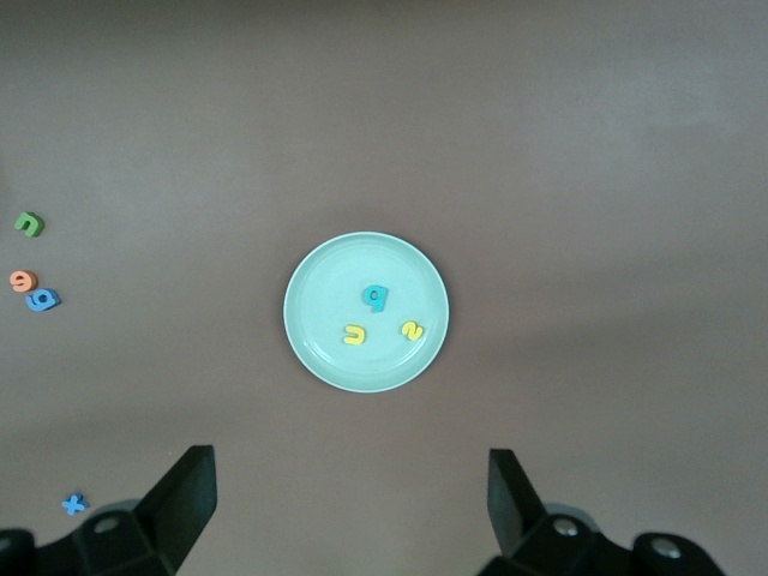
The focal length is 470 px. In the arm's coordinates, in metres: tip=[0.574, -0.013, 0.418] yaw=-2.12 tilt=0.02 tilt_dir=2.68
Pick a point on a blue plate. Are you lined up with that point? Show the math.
Blue plate: at (366, 299)
Spot straight below the gripper: (374, 291)
Error right in the image ≈ -0.010 m
Error up in the image ≈ -0.010 m
Image right, in the arm's axes = (cos(yaw), sin(yaw)) = (cos(-2.12), sin(-2.12)) = (-0.522, -0.853)
Image up, in the arm's axes = (-sin(yaw), cos(yaw)) = (0.853, -0.522)
Move = error right · image right + error up · image up = -0.010 · (-0.522, -0.853) + (-0.010) · (0.853, -0.522) = (-0.003, 0.014) m
New position = tip + move = (0.574, -0.013) + (-0.003, 0.014) = (0.571, 0.001) m
Distance to move = √((-0.003)² + 0.014²) = 0.014 m
Lined up (within 0.02 m)? 0.014 < 0.02, so yes
